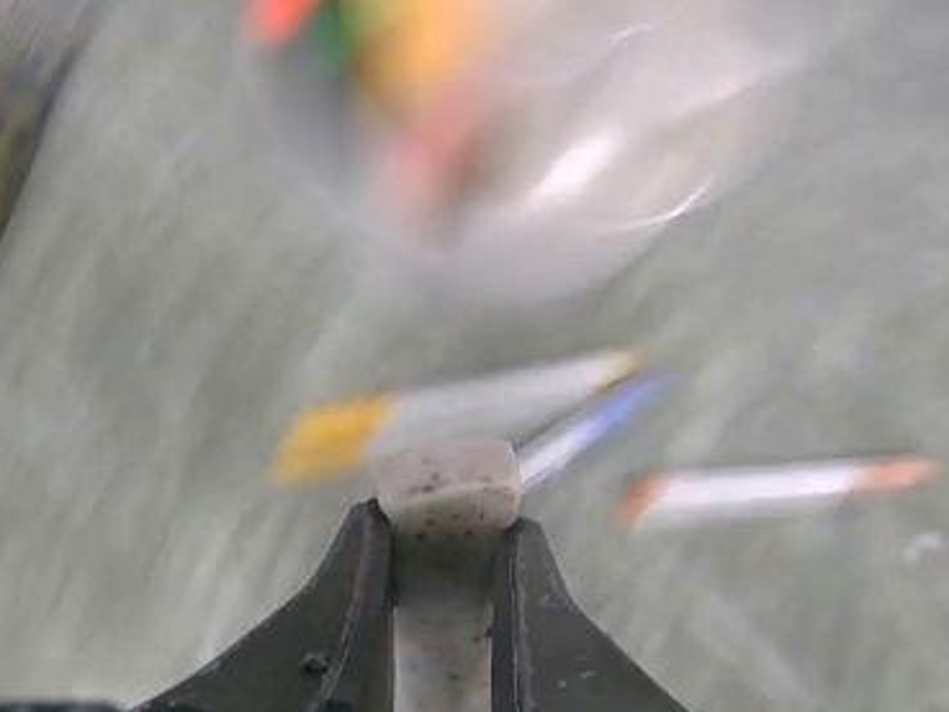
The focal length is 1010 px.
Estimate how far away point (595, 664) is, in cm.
9.0
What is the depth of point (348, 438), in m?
0.351
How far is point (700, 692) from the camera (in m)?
0.360
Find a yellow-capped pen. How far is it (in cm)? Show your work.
Pixel: (330, 438)
Edges: (278, 452), (632, 373)
Apparent size = sqrt((632 - 278)^2 + (452 - 373)^2) = 363 px
True size ≈ 13.4 cm
Distance = focal length * true size / apparent size = 1010 * 13.4 / 363 = 37.3 cm
